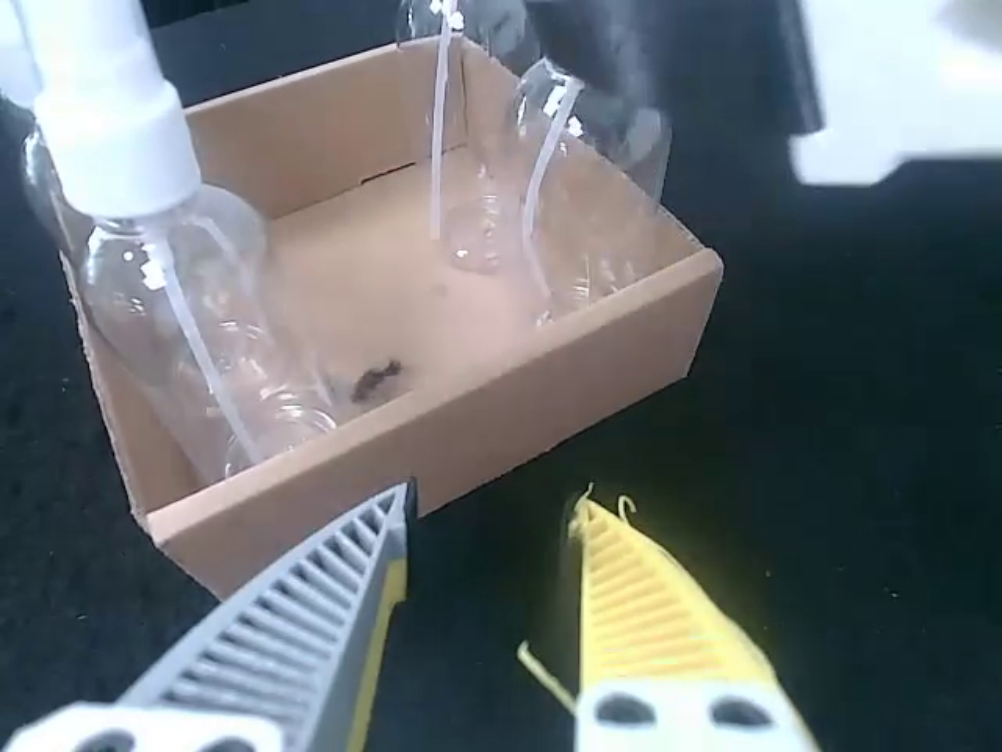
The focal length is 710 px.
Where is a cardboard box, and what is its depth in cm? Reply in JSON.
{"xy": [315, 144], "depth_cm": 26.6}
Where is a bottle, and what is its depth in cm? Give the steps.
Pixel: (168, 270)
Opposite edges: (85, 254), (237, 196)
Apparent span = √((237 − 85)² + (254 − 196)²) = 163 px
Physical span ≈ 3.0 cm
Distance from the camera = focal length × physical span / apparent span = 710 × 3.0 / 163 = 13.1 cm
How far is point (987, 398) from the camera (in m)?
0.229
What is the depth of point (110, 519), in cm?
21.7
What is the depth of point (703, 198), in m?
0.294
